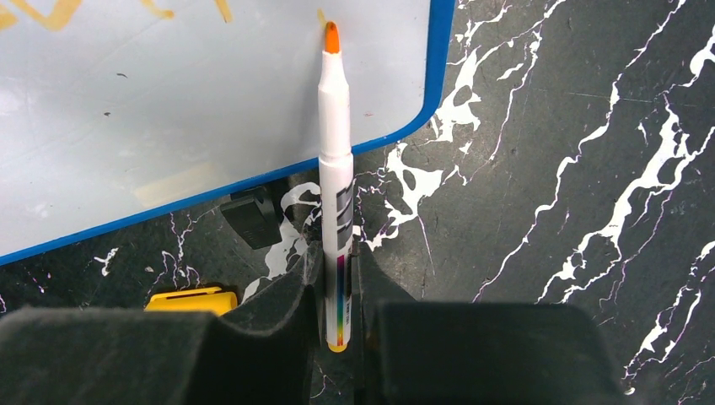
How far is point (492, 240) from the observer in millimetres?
176

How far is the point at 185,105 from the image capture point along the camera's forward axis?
89 mm

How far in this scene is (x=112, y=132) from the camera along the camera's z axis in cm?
9.3

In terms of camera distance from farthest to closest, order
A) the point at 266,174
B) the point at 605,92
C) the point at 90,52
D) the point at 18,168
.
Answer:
the point at 605,92 → the point at 266,174 → the point at 18,168 → the point at 90,52

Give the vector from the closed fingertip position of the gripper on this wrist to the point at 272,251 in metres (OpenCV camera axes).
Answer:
(-0.033, 0.004, 0.024)

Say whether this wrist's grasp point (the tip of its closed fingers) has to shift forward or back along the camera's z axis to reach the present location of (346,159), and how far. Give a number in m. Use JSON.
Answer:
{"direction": "back", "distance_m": 0.047}

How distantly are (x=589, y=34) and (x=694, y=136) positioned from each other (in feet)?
0.232

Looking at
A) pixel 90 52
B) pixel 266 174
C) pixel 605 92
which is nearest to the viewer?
pixel 90 52

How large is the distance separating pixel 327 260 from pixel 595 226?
13.8cm

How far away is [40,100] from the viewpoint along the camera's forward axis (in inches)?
3.12

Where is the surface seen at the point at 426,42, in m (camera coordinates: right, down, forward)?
(0.017, -0.041, 0.092)

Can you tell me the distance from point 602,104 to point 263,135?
149 millimetres

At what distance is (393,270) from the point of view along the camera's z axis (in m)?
0.178

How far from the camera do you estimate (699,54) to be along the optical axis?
0.519 feet

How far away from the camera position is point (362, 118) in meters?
0.117

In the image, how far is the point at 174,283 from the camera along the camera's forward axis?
0.175 m

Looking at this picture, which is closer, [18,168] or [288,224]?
[18,168]

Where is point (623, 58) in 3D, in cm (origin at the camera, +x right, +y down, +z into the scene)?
(11.6, -6.4, 15.7)

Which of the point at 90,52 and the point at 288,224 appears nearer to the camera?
the point at 90,52

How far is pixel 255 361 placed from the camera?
0.108 feet

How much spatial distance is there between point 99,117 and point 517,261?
0.175 meters

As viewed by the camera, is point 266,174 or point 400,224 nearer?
point 266,174

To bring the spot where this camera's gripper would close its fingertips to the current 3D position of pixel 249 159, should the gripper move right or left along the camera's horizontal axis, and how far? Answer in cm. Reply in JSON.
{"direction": "left", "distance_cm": 2.8}

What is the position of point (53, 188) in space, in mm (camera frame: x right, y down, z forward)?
(-93, -5, 111)

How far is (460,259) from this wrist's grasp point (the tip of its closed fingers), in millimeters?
65

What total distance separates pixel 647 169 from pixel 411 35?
150mm

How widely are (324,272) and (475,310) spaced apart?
0.272ft
